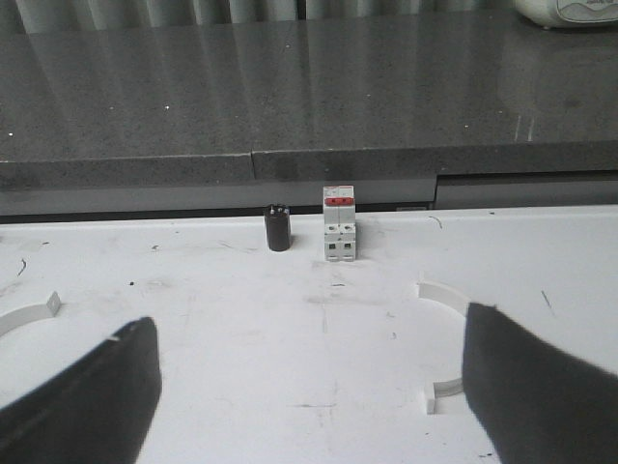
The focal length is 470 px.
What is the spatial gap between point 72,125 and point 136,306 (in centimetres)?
31.1

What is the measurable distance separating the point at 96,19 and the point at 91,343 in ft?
3.059

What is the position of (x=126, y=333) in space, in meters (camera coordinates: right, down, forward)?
(-0.038, 0.024, 0.102)

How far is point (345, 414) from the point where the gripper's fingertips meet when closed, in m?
0.307

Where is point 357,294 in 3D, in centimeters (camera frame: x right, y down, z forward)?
(5.5, 7.8, 50.4)

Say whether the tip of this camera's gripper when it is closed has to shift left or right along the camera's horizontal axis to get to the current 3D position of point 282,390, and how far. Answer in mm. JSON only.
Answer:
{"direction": "left", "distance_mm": 23}

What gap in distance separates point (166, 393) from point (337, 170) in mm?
311

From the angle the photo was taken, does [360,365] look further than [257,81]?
No

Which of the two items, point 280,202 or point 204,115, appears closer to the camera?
point 280,202

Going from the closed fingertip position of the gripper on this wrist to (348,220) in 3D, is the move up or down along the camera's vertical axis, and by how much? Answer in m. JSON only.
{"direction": "up", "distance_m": 0.032}

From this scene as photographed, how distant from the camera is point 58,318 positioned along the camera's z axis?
50.6 centimetres

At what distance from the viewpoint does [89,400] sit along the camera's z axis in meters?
0.083

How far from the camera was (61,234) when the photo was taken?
626mm

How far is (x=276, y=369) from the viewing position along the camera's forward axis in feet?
1.424

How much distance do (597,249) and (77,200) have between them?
0.636m

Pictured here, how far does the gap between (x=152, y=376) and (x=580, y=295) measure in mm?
486

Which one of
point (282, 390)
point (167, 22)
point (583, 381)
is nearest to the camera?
point (583, 381)

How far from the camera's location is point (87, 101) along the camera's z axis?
0.738 meters

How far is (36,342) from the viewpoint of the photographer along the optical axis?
1.577 ft

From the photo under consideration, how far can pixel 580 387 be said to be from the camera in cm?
7.9

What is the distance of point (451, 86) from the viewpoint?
2.269 ft

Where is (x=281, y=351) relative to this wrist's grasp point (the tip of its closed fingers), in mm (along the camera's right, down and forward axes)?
(-26, 92, 334)

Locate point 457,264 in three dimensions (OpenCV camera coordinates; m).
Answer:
(0.168, 0.048, 0.530)

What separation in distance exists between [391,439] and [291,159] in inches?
12.86

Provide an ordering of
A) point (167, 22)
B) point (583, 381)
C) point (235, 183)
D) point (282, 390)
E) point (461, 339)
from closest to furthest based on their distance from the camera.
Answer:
point (583, 381)
point (282, 390)
point (461, 339)
point (235, 183)
point (167, 22)

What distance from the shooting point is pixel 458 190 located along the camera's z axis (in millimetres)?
602

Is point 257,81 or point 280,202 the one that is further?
point 257,81
